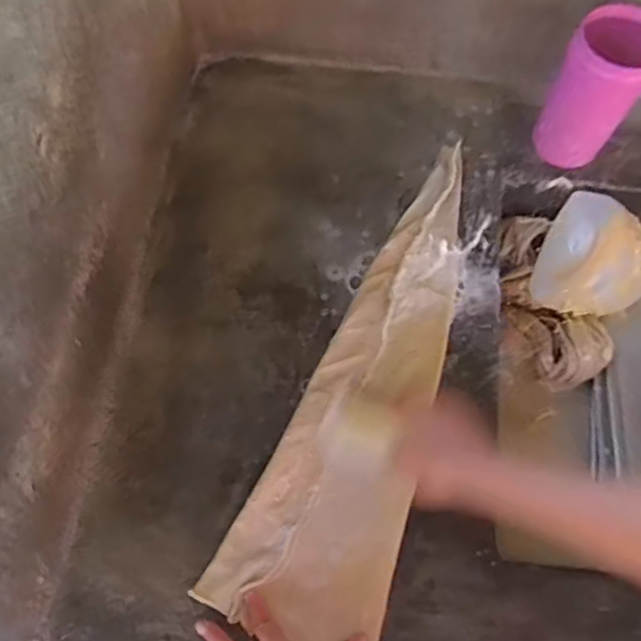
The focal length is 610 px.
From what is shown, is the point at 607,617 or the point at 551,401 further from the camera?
the point at 551,401

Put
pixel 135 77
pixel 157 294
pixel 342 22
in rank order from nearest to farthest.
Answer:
pixel 135 77
pixel 157 294
pixel 342 22

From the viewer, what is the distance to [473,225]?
0.67 m

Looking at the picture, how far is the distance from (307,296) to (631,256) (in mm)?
364

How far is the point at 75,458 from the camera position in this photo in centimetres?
53.9

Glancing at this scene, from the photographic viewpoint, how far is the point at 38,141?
41.0cm

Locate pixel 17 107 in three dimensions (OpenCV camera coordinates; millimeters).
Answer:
(-189, -131, 379)

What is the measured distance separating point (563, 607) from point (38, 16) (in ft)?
1.98

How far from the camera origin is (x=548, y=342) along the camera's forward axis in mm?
735

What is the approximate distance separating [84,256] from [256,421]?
0.715ft

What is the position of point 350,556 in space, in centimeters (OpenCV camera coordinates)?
(2.5, 20.9, 52.6)

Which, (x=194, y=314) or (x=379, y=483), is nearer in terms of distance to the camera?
(x=379, y=483)

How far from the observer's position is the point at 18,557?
439mm

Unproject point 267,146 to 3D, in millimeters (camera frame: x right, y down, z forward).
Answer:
(-63, -196, 717)

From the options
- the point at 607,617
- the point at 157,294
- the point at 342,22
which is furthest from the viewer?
the point at 342,22

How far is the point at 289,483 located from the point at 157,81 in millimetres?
429

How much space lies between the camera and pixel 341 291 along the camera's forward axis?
0.65 meters

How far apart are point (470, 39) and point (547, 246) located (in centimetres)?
24.7

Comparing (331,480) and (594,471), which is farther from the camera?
(594,471)

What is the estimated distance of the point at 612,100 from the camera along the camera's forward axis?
0.64 meters

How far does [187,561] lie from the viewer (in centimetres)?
52.5

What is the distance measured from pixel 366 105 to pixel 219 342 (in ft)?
1.13

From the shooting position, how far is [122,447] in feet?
1.86
